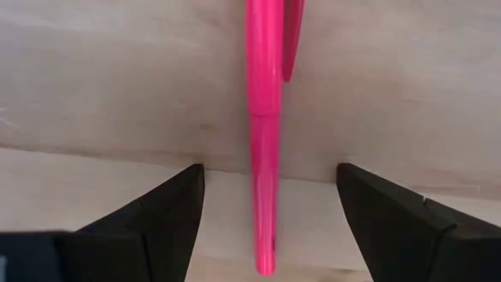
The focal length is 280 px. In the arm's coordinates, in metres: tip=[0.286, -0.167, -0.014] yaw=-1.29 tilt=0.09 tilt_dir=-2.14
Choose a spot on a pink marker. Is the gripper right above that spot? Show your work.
Pink marker: pixel (264, 127)
Where the gripper would land: (274, 178)
Offset right in the picture ≈ -0.004 m
Offset up in the picture ≈ 0.024 m
Picture right, in the arm's axes = (cos(yaw), sin(yaw)) = (cos(-1.29), sin(-1.29)) = (0.277, -0.961)
Picture up, in the arm's axes = (-sin(yaw), cos(yaw)) = (0.961, 0.277)
Move = offset right × picture right + offset up × picture up = -0.004 × (0.277, -0.961) + 0.024 × (0.961, 0.277) = (0.022, 0.010) m
Goal = tip + move = (0.286, -0.167) + (0.022, 0.010) = (0.308, -0.157) m
Length of the move = √(0.022² + 0.010²) = 0.024 m
Lined up (within 0.02 m)? 0.024 ≥ 0.02, so no
